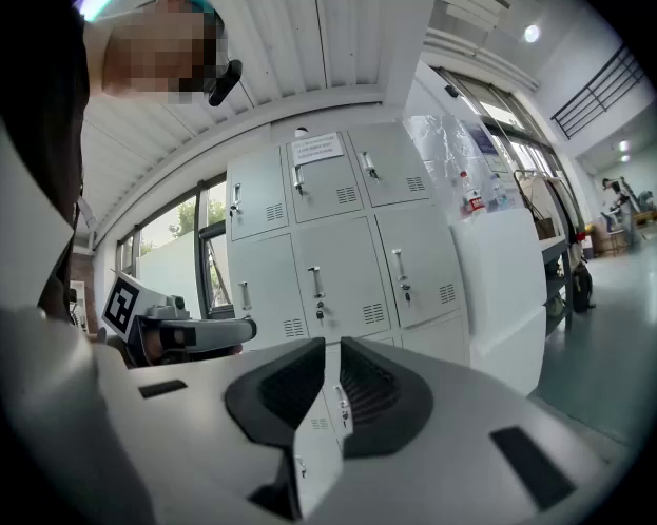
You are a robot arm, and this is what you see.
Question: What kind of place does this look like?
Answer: A bright indoor room with a high ceiling

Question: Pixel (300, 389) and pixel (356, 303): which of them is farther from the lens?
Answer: pixel (356, 303)

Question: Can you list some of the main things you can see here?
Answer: Lockers, a gripper, a person, windows, bottles, a railing

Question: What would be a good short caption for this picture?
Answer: Gripper facing a bank of grey lockers

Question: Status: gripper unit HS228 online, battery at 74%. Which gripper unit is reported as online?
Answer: HS228

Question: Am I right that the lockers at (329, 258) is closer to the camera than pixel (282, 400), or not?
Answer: No

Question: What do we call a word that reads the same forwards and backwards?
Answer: A word that reads the same both ways is called a palindrome.

